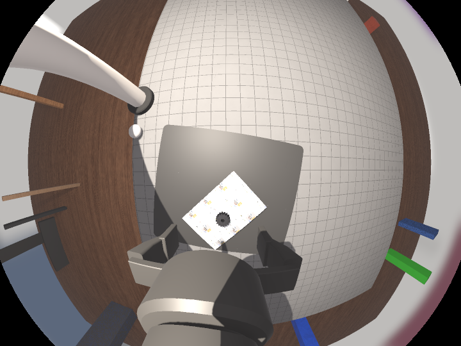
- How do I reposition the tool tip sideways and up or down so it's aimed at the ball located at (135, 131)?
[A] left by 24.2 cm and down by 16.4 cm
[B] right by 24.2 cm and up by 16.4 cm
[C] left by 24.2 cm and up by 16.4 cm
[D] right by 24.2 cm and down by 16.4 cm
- C
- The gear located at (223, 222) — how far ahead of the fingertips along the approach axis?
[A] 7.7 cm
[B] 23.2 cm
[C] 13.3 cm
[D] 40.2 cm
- B
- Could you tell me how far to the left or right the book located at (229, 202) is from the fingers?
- right by 1.4 cm
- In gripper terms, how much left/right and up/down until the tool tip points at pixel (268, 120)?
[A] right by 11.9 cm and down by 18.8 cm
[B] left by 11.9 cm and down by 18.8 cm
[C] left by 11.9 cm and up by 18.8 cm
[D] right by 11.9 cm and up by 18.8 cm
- D
